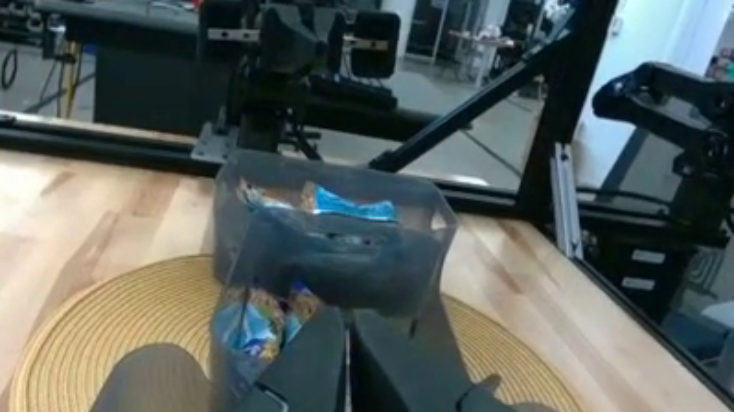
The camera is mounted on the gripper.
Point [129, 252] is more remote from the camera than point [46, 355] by 11 centimetres.
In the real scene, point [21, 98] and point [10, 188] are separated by 282 centimetres, point to point.
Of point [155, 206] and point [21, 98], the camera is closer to point [155, 206].
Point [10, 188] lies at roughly 43 centimetres from the camera.
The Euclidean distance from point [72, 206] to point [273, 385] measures 41 centimetres.
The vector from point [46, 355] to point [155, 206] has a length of 19 centimetres.
